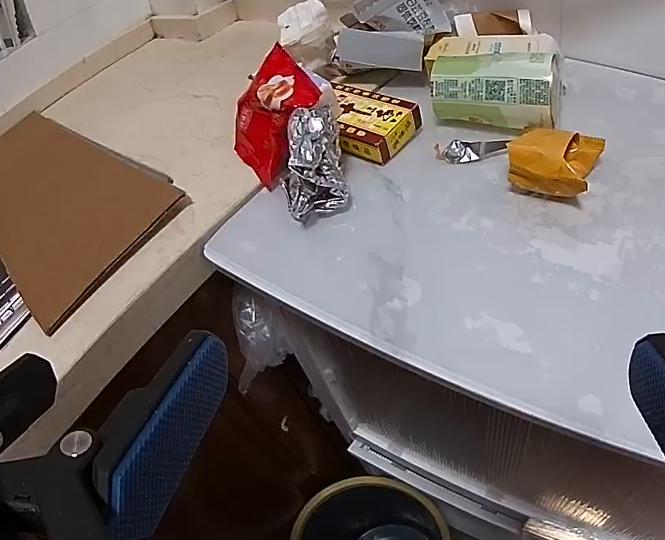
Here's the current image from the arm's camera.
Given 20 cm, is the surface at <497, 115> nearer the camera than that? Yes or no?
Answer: no
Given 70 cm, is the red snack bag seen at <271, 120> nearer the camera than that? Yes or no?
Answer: yes
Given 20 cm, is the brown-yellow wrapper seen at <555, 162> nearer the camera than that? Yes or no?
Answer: no
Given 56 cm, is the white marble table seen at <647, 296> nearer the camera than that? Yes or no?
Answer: yes
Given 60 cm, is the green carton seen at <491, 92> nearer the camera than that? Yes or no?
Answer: yes
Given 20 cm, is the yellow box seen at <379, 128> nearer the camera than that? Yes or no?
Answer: no
